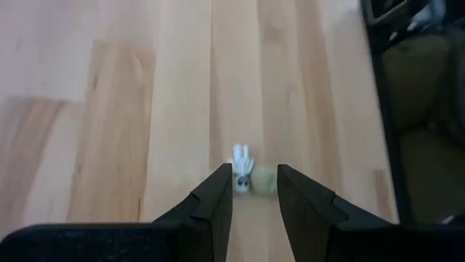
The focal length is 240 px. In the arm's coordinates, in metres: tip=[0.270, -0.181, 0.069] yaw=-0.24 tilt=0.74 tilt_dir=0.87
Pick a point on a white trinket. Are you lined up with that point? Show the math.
White trinket: pixel (241, 177)
Where the gripper would land if lowered vertically: (212, 185)
Offset right in the picture ≈ 0.018 m
Offset up in the picture ≈ 0.005 m
Picture right, in the arm's axes = (cos(yaw), sin(yaw)) = (cos(-0.24), sin(-0.24)) = (0.971, -0.238)
Picture up, in the arm's axes = (-sin(yaw), cos(yaw)) = (0.238, 0.971)
Move = offset right · picture right + offset up · picture up = 0.018 · (0.971, -0.238) + 0.005 · (0.238, 0.971) = (0.019, 0.001) m
New position = tip + move = (0.270, -0.181) + (0.019, 0.001) = (0.289, -0.180) m
Distance to move = √(0.019² + 0.001²) = 0.019 m
Lined up (within 0.02 m)? 0.019 < 0.02, so yes
